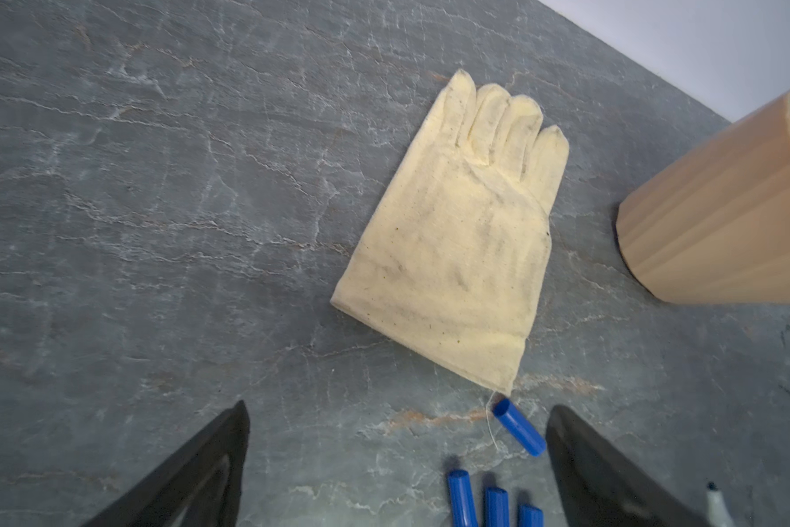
### What is the remaining forward travel for the fingers to reach the blue pen cap at (494, 496)?
A) 17 millimetres
B) 74 millimetres
C) 36 millimetres
D) 8 millimetres
C

### left or right of the gripper, the stubby blue plastic cap at (512, 418)?
A) right
B) left
A

### The blue pen cap at (494, 496), left of the hand or right of it?
A) left
B) right
B

### If I'm looking through this camera, how far away is the stubby blue plastic cap at (512, 418)?
A) 191 millimetres
B) 374 millimetres
A

